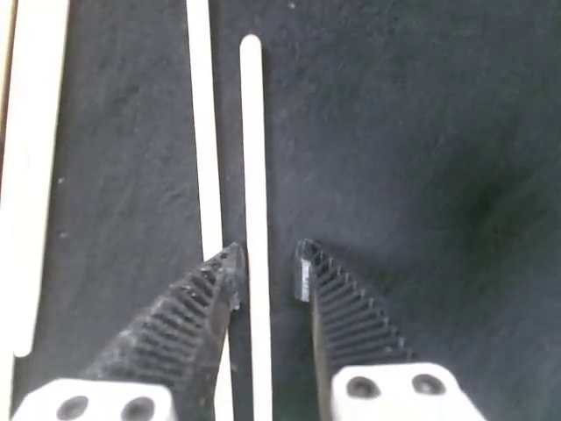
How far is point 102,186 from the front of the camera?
117mm

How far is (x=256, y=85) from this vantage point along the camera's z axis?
119 mm

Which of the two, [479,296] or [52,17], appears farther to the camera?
[479,296]

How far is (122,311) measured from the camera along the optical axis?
12.3cm

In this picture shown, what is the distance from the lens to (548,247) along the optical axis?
0.140 meters

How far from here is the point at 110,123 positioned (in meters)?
0.115

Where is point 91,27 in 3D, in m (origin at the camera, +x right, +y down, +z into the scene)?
(-0.051, -0.049, 0.111)

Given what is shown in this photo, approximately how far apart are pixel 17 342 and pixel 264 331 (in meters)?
0.074

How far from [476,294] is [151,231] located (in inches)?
4.37

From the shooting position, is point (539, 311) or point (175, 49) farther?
point (539, 311)

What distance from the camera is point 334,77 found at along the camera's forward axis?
0.122 meters

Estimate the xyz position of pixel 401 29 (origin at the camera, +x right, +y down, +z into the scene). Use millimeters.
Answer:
(39, -54, 123)

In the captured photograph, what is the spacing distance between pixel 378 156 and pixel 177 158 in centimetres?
6.3

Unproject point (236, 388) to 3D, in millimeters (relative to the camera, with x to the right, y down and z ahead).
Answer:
(-13, 61, 131)

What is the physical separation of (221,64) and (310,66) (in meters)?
0.027

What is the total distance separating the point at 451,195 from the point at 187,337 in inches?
3.74

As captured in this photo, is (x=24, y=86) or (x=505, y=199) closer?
(x=24, y=86)

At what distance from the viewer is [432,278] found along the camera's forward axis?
13.5 cm

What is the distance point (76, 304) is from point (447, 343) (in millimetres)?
123

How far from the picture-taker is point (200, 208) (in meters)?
0.122

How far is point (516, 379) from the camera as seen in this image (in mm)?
146
